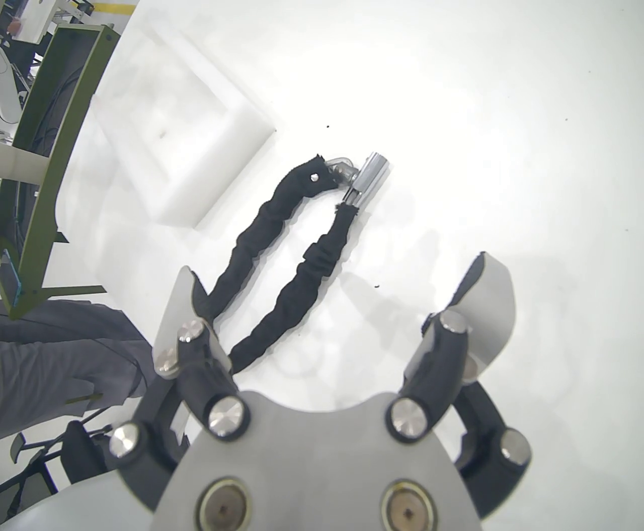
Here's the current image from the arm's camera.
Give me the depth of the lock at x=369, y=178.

206 mm from the camera.

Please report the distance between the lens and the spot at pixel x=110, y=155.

366 mm, roughly.

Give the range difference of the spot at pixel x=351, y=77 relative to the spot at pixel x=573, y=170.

About 63 mm further away.

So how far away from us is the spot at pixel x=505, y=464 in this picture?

Roughly 58 mm.

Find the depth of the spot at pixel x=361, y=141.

The spot at pixel x=361, y=141 sits about 224 mm away.

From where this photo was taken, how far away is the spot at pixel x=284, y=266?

Its depth is about 250 mm.

